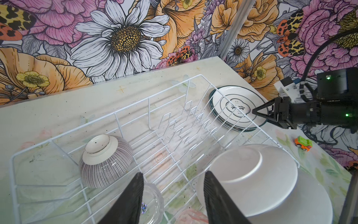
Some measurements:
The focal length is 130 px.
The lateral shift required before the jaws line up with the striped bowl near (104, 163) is 0.135 m to the left.
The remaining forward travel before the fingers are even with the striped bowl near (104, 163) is 0.116 m.
